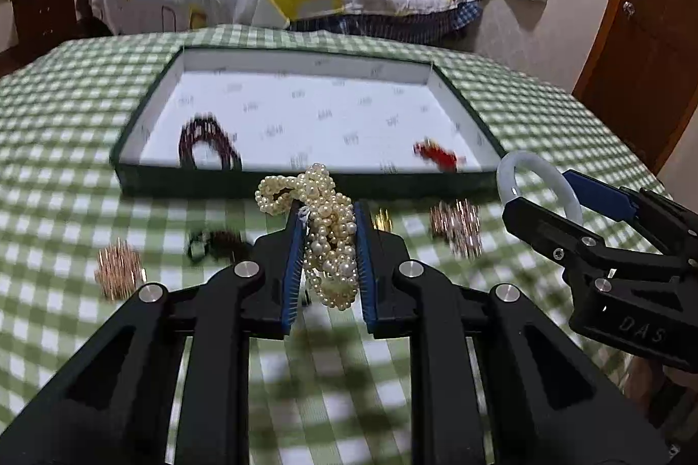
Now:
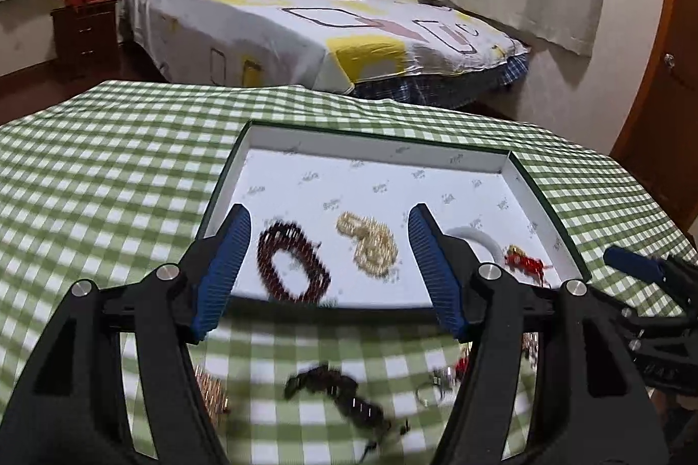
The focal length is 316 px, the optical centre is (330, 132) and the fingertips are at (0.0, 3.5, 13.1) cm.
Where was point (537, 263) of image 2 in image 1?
[454, 153]
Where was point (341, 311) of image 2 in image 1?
[245, 176]
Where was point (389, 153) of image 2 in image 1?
[310, 65]
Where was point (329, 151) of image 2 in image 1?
[254, 66]
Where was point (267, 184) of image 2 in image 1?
[196, 94]
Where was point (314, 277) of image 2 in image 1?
[226, 161]
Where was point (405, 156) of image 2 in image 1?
[326, 68]
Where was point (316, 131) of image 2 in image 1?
[242, 50]
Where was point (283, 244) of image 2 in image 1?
[202, 137]
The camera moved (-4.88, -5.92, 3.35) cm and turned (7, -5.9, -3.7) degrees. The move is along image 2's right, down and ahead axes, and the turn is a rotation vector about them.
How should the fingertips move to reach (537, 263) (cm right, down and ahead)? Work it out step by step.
In image 1: (454, 153)
Lens distortion: too large to triangulate
Depth by eye ≈ 22.7 cm
Right of the camera ≈ 19.2 cm
Down from the camera ≈ 12.2 cm
From the fingertips = (right, down, depth) - fingertips = (19.2, 12.2, 22.7) - (0.0, 3.5, 13.1) = (19.2, 8.7, 9.6) cm
Between the fingers? no
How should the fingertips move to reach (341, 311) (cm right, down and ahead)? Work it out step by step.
In image 1: (245, 176)
Lens distortion: too large to triangulate
Depth by eye ≈ 17.0 cm
Right of the camera ≈ 0.7 cm
Down from the camera ≈ 11.0 cm
From the fingertips = (right, down, depth) - fingertips = (0.7, 11.0, 17.0) - (0.0, 3.5, 13.1) = (0.7, 7.5, 3.9) cm
Between the fingers? no
